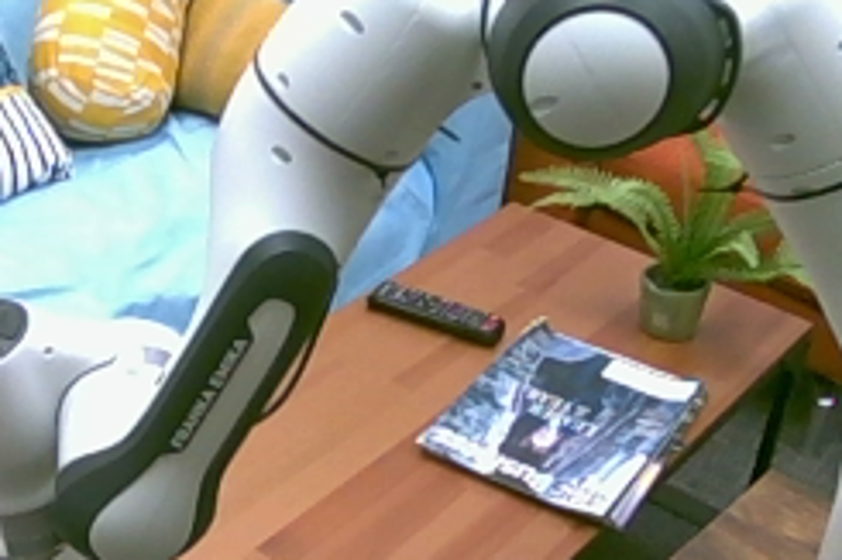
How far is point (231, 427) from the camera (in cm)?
81.0
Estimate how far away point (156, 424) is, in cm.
80.1
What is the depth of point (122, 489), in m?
0.814
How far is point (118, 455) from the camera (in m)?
0.815
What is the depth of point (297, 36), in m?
0.753
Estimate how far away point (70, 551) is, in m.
1.017
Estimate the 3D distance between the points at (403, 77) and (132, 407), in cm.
26.9
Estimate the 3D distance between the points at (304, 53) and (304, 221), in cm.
9.2
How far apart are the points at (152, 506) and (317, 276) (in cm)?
17.4
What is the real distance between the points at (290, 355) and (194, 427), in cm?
7.1
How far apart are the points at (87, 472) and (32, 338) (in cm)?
10.0
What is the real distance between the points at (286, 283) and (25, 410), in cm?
21.2
